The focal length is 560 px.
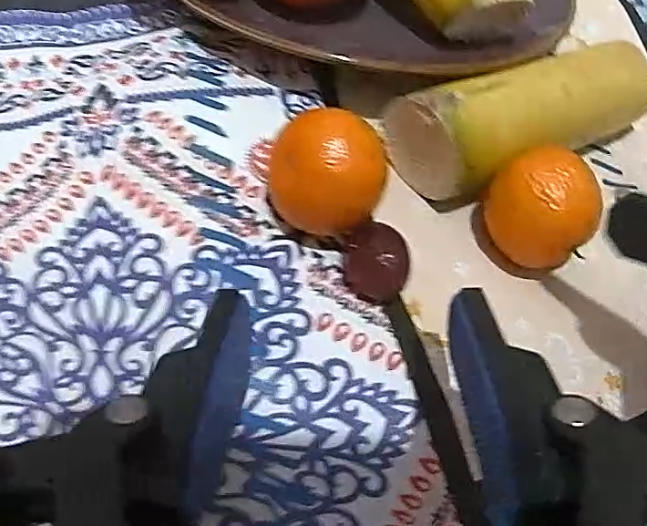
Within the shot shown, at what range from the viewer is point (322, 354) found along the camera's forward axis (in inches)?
5.59

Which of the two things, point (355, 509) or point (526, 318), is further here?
point (526, 318)

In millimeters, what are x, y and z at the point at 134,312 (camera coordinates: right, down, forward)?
(-48, 14, 139)

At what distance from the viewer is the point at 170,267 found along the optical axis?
146 millimetres

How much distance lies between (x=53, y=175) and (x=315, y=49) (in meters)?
0.09

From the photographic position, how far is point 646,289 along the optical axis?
0.558ft

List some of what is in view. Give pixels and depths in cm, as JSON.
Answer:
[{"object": "small dark fruit", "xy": [375, 260], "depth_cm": 14.6}, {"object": "dark plate", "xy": [396, 30], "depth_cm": 19.9}, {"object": "patterned patchwork cloth", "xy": [32, 139], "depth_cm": 16.0}]

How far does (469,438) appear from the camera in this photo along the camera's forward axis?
13.4cm

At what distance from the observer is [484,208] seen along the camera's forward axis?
164 mm

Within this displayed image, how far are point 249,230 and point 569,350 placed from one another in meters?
0.10

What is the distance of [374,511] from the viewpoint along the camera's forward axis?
0.391ft

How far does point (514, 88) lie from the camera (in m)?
0.16

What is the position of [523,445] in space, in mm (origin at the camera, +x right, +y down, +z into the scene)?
(29, 28, 77)

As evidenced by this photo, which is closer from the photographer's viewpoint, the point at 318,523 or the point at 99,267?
the point at 318,523

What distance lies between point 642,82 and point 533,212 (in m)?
0.08

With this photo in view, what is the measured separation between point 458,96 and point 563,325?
0.08 meters

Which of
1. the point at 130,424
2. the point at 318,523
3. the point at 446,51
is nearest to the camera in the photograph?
the point at 130,424

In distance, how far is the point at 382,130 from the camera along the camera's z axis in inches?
7.19
